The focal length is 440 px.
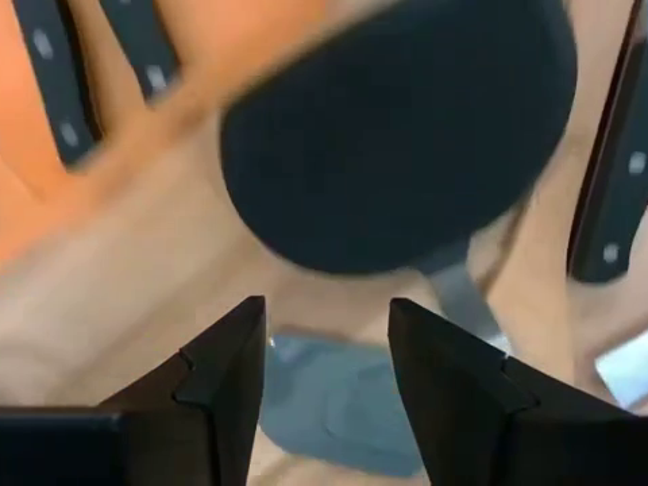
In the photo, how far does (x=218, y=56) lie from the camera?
186 millimetres

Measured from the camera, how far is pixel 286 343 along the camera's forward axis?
8.35 inches

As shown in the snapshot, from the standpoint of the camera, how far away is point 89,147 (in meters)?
0.176

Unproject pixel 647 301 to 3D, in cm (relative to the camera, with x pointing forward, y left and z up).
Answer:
(21.7, -15.1, -2.8)

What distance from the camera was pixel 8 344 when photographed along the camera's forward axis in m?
0.210

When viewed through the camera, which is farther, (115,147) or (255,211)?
(115,147)

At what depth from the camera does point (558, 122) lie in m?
0.178

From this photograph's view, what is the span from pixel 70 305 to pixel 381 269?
6.05 inches

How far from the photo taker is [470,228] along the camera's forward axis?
0.654 feet

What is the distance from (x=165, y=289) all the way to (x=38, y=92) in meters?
0.107

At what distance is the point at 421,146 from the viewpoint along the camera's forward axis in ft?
0.559

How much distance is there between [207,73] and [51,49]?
0.205ft

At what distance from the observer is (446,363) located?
0.241 feet

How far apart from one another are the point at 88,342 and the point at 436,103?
196 mm

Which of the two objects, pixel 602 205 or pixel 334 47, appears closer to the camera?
pixel 334 47

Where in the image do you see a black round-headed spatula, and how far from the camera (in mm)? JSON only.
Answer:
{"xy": [404, 128], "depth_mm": 165}

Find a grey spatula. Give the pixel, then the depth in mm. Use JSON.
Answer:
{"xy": [343, 392], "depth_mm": 218}

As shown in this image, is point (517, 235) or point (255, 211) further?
point (517, 235)

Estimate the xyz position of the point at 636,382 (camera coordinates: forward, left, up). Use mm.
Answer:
(224, -151, -68)
